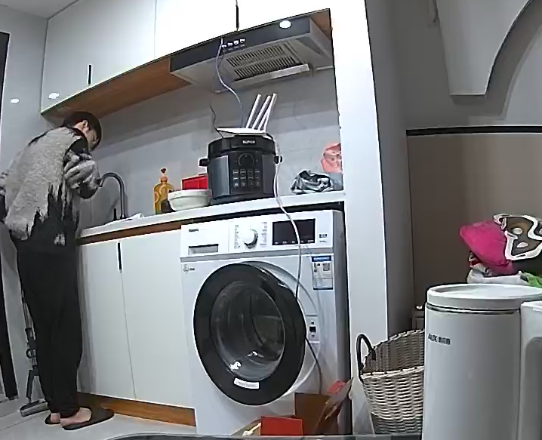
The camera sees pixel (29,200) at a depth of 1.9 m.
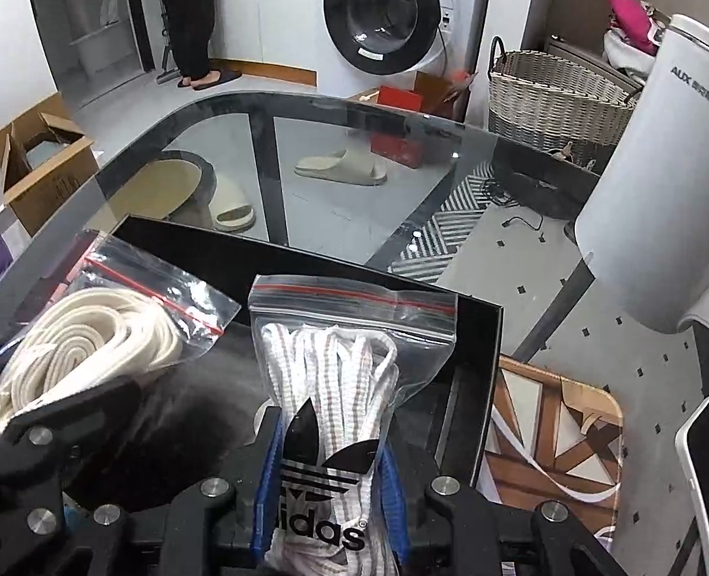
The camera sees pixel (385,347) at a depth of 0.1 m.
